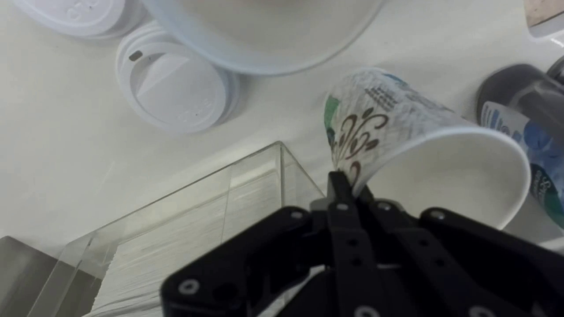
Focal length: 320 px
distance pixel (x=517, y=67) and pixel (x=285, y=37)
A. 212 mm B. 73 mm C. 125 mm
A
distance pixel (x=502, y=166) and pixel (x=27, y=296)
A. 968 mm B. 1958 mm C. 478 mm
C
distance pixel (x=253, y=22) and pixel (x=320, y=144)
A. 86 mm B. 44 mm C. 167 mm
C
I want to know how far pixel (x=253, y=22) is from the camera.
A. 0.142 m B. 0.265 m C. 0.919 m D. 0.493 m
A
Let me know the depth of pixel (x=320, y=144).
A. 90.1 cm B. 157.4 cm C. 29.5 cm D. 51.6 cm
C
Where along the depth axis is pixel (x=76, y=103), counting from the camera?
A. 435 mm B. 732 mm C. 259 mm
C
